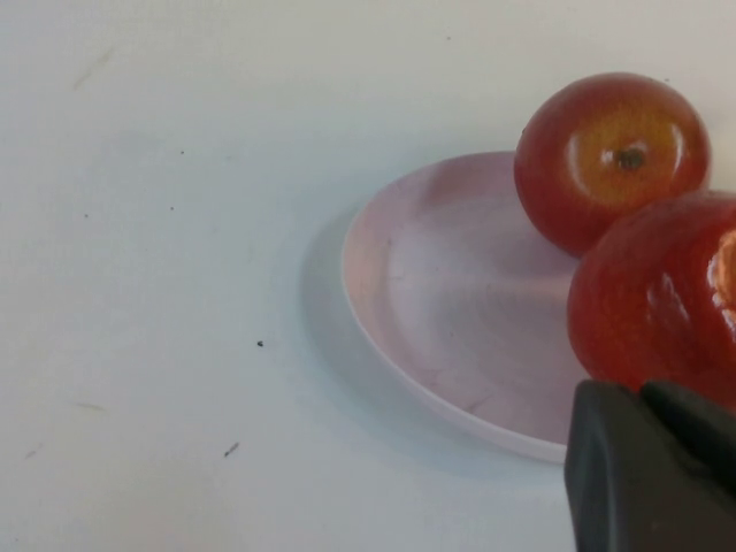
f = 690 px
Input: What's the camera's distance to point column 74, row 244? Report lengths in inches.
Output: roughly 12.9 in
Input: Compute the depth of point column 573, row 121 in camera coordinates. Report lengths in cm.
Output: roughly 27.6 cm
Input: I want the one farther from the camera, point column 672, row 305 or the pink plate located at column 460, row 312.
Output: the pink plate located at column 460, row 312
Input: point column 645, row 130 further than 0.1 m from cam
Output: yep
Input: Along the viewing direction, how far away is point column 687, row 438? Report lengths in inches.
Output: roughly 3.5 in
